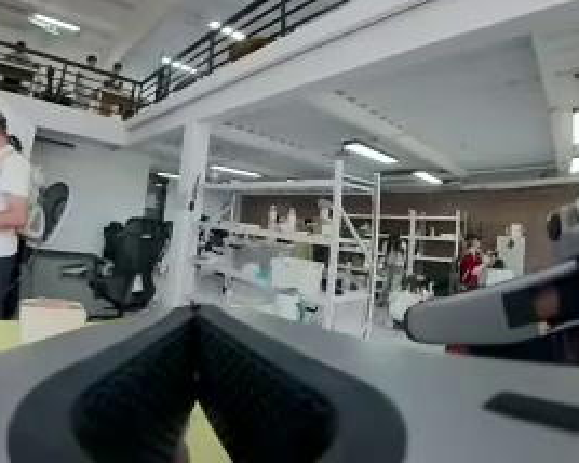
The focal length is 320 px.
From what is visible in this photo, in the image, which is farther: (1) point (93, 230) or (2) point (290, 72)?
(1) point (93, 230)

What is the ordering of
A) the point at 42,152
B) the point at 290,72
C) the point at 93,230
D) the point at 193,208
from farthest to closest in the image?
the point at 93,230, the point at 42,152, the point at 193,208, the point at 290,72

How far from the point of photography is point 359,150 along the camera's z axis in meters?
4.260

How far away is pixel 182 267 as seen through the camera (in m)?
3.701

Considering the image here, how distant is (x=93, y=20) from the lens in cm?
612.9

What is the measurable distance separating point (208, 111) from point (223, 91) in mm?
331

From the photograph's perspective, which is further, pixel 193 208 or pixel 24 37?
pixel 24 37

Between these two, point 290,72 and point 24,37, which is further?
point 24,37

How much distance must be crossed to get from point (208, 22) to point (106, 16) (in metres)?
2.783

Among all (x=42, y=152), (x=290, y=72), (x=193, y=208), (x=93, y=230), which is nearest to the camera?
(x=290, y=72)

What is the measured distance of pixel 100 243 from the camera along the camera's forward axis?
6171 millimetres

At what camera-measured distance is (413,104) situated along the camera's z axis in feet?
11.608

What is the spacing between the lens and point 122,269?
2.631 metres

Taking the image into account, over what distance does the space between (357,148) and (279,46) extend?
6.399 ft

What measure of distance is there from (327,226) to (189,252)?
1.821 metres

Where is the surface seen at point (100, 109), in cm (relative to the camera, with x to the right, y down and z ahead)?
(-348.2, -220.5, 508.1)

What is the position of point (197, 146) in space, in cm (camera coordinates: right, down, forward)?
(-107.6, -100.7, 371.1)

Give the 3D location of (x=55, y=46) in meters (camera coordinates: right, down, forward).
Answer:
(-6.198, -4.857, 6.287)

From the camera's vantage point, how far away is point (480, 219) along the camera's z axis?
6448 mm

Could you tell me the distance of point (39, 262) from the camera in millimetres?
4842

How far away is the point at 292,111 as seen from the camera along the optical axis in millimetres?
4033

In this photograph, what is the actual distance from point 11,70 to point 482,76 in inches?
269.97

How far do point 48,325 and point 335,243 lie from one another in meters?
1.880
